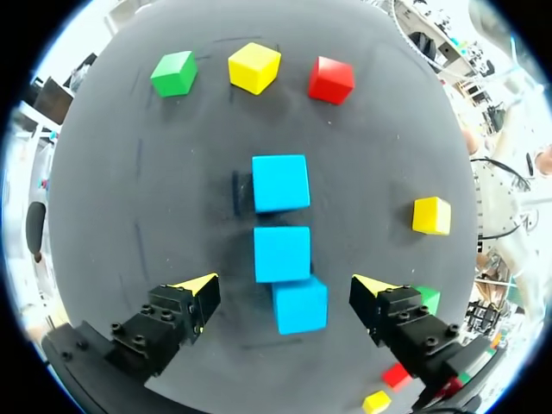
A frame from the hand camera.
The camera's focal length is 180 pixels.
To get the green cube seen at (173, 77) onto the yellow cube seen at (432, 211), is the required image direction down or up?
Down.

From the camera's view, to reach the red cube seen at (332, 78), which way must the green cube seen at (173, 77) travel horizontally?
Right.

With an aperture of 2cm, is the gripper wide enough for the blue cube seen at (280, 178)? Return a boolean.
False

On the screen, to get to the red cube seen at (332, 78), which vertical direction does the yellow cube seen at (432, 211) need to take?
Up.

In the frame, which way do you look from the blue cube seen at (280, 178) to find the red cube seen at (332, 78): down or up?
Up.

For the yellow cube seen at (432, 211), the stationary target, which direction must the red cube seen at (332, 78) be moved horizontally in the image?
Right.

